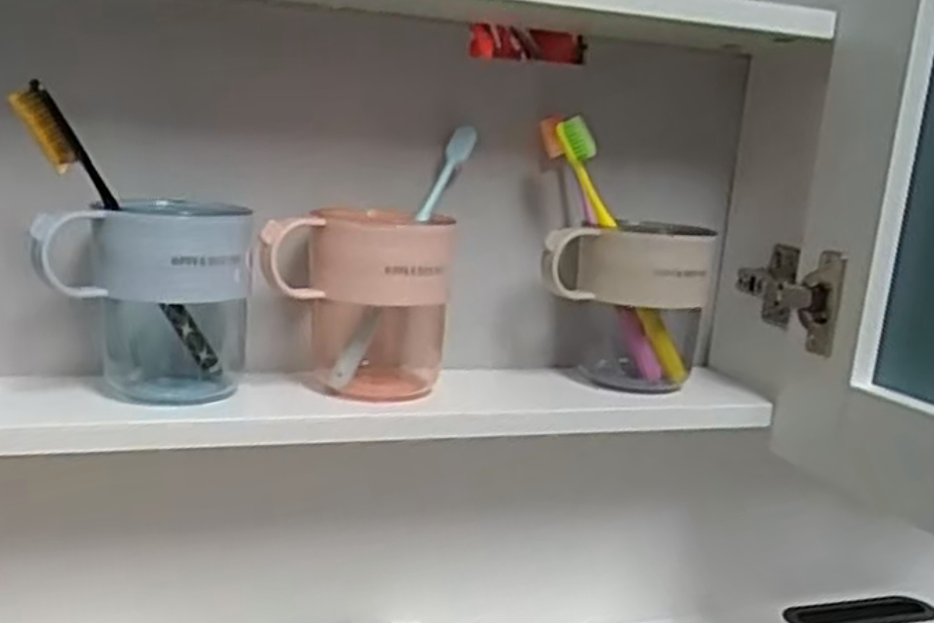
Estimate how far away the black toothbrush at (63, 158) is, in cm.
48.1
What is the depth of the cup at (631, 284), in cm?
57.9
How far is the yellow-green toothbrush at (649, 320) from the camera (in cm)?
56.8
